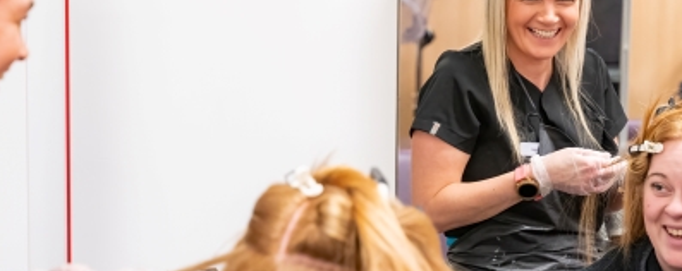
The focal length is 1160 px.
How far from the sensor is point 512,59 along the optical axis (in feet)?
7.78

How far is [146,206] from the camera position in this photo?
8.65ft

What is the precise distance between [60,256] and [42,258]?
7 centimetres

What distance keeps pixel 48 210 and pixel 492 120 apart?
996 millimetres

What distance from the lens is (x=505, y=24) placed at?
2.36m

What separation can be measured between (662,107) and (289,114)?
0.80 meters

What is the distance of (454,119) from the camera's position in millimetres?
2375

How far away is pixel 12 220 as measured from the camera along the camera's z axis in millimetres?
2450

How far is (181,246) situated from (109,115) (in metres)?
0.34

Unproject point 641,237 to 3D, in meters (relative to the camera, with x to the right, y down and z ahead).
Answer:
(0.60, 0.20, 2.29)

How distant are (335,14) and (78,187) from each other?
2.32ft

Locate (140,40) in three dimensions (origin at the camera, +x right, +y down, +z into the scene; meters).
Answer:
(-0.44, -0.21, 2.57)

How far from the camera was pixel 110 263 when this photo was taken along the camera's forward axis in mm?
2649

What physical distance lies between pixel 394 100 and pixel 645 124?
1.75ft

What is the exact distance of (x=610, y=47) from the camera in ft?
7.72

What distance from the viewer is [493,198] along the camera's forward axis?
7.72 ft

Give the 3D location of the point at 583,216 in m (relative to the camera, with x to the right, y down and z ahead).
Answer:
(0.50, 0.17, 2.37)

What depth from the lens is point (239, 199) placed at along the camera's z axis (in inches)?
103
